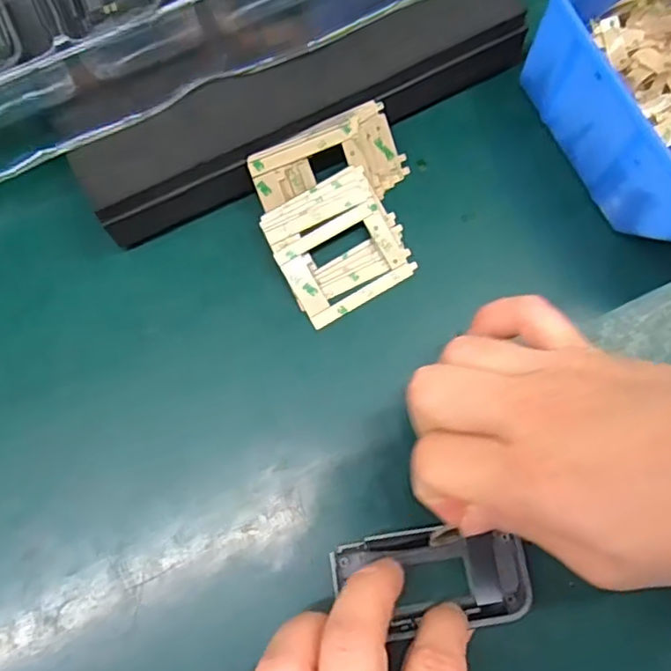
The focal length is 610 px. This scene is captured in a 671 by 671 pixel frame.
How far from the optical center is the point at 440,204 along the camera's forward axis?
29.5cm

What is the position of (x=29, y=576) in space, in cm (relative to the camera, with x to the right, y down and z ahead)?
(-12.6, 9.9, 25.0)

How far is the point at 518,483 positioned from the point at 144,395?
0.540 feet

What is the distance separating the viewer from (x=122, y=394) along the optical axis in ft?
0.89

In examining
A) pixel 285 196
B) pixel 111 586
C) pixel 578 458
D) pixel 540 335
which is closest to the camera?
pixel 578 458

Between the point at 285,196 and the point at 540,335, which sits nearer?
the point at 540,335

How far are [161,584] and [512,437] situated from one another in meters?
0.15

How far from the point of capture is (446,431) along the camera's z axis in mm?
205

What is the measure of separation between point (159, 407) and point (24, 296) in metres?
0.09

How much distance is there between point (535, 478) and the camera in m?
0.18

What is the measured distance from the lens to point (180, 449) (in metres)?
0.26

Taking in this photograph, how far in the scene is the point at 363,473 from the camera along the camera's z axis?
0.850ft

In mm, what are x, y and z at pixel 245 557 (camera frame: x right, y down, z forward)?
(-37, 91, 251)

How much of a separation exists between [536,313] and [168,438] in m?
0.16

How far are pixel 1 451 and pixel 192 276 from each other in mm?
112

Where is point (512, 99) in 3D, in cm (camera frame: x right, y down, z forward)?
(8.9, -11.9, 30.7)

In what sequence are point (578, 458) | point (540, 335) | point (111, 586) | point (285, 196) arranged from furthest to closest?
1. point (285, 196)
2. point (111, 586)
3. point (540, 335)
4. point (578, 458)

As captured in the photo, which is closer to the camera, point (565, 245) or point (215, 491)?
point (215, 491)

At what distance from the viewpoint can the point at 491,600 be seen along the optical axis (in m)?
0.24

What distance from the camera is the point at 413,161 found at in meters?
0.30

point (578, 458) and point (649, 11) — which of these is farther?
point (649, 11)

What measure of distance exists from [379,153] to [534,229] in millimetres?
83

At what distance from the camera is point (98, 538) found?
0.837 ft
